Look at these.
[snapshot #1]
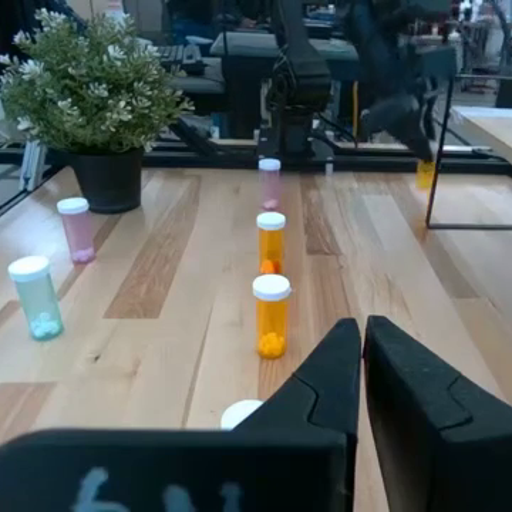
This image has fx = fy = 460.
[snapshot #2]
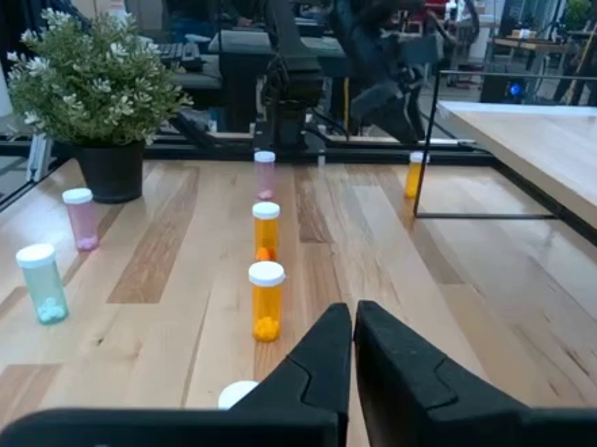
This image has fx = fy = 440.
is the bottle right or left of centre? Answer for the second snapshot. left
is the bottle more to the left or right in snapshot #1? left
